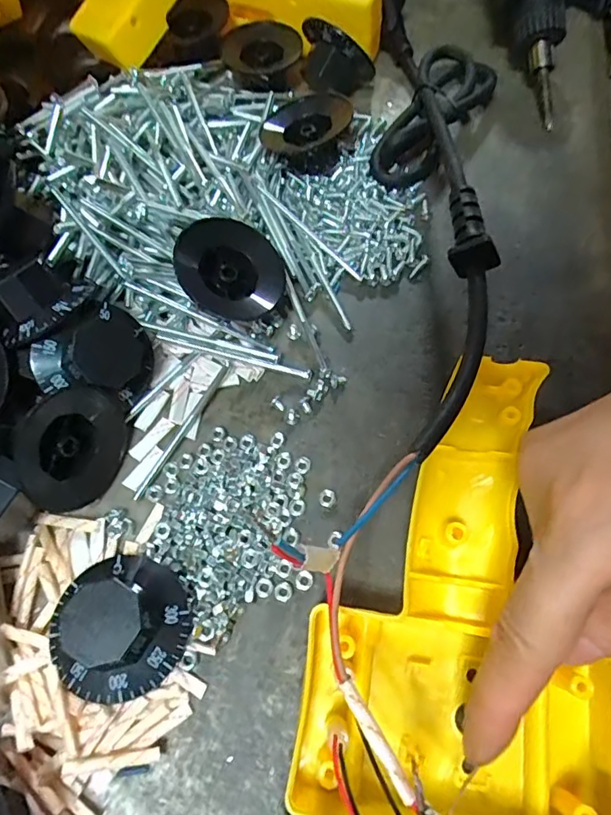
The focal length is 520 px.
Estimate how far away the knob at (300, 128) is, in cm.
27.6
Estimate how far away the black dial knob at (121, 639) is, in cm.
18.2
